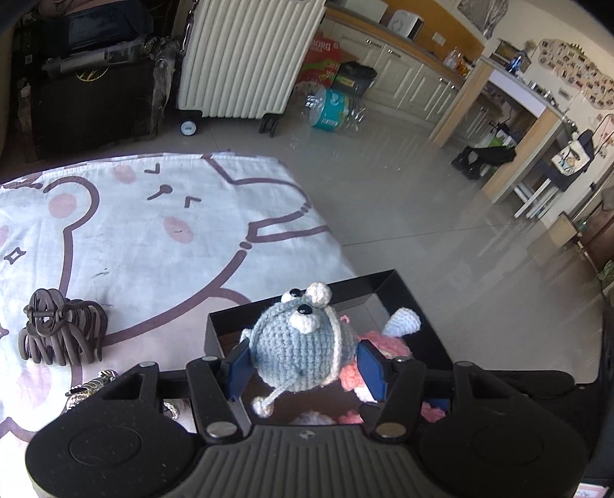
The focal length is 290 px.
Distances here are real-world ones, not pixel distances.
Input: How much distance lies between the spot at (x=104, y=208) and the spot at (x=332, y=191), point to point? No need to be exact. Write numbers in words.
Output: Twenty-four inches
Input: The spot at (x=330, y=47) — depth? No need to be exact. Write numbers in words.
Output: Thirty-five inches
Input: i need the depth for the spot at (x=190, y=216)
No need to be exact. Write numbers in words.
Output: Thirteen inches
